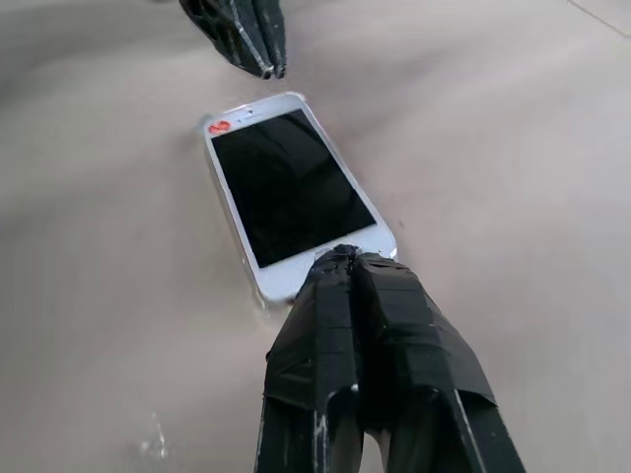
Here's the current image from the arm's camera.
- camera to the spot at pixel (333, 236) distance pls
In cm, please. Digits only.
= 16.1
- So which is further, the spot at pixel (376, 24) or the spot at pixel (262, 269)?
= spot at pixel (376, 24)
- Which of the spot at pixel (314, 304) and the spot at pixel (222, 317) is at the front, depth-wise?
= spot at pixel (314, 304)
